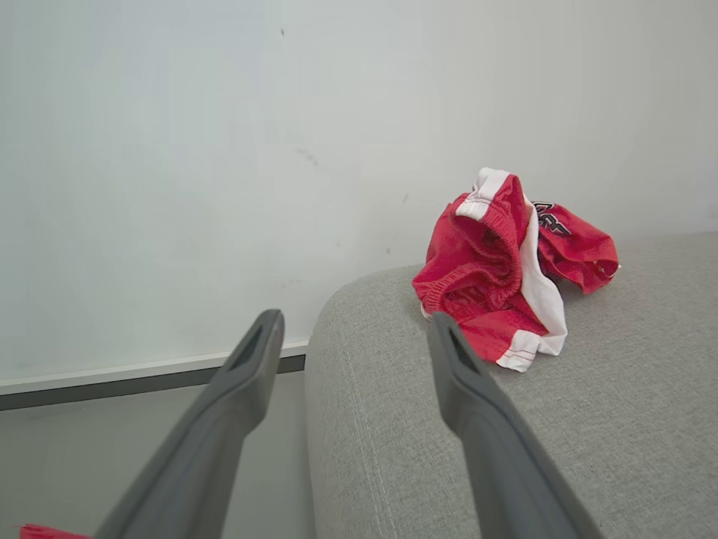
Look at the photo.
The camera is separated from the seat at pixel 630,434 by 8 in.
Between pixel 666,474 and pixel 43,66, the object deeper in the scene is pixel 43,66.
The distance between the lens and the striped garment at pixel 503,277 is 11 in.
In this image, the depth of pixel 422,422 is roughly 9 in.
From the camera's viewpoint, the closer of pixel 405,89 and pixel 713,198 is pixel 405,89.
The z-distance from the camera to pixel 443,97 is 23 in.
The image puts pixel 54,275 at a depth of 23 in.
